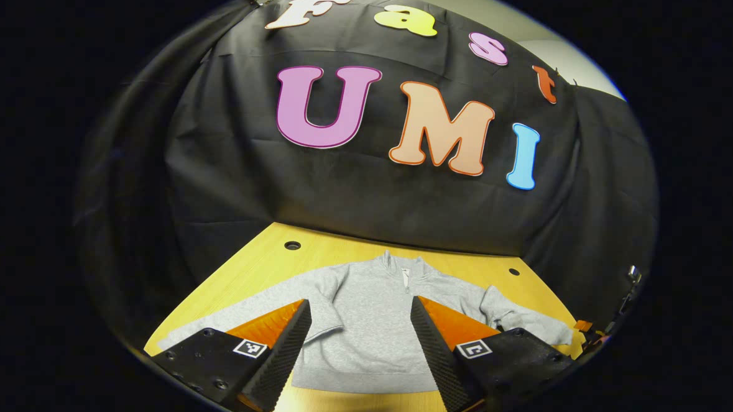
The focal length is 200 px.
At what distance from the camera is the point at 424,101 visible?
1.612ft

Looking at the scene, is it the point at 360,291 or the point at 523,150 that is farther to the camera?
the point at 523,150

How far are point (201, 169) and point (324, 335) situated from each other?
70.9 centimetres

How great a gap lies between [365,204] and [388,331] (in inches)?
16.98

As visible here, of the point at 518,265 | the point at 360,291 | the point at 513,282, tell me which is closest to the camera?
the point at 360,291

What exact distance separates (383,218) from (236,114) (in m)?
0.664

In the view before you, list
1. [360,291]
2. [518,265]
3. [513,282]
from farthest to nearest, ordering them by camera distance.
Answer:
[518,265] → [513,282] → [360,291]

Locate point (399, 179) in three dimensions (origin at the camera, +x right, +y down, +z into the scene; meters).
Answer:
(0.101, -0.091, 0.599)

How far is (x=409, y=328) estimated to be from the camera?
33.6 cm

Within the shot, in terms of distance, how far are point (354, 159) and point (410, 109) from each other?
0.793 ft

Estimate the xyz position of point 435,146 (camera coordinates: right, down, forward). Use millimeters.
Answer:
(205, -202, 546)

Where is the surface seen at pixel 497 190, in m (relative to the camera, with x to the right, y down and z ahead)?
(0.459, -0.068, 0.592)

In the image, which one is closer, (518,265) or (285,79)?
(285,79)

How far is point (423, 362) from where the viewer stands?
24.8cm

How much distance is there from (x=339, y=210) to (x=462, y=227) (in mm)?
439

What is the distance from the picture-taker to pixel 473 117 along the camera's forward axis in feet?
1.630

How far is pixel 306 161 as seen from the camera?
23.61 inches

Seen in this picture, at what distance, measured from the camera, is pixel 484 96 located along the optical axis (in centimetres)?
47.0

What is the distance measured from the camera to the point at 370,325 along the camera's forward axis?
339 millimetres

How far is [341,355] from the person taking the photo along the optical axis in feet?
0.828

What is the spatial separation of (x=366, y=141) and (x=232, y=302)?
0.592 m

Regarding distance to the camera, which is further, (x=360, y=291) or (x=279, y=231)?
(x=279, y=231)

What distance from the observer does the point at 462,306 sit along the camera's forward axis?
391mm
